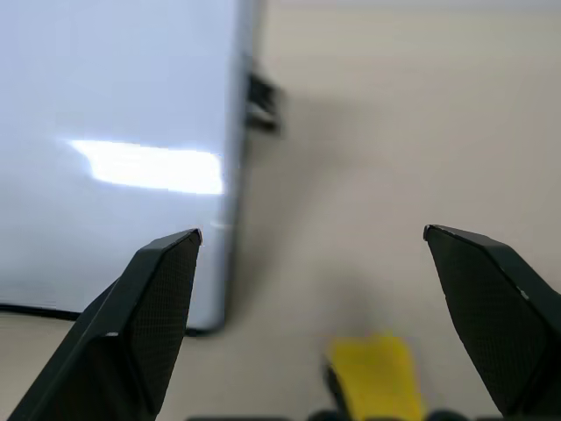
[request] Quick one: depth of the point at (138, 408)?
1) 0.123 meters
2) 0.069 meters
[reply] 2)
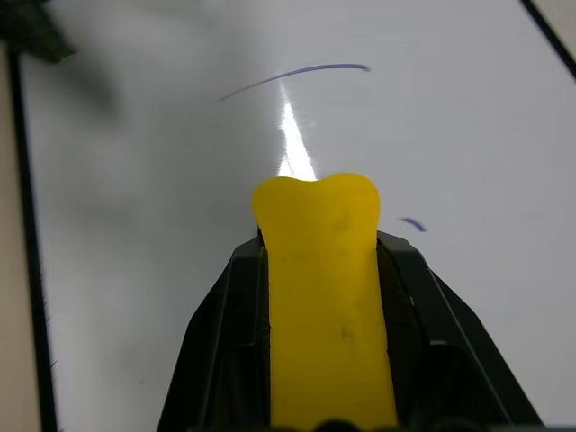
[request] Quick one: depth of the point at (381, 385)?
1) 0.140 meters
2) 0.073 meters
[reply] 2)
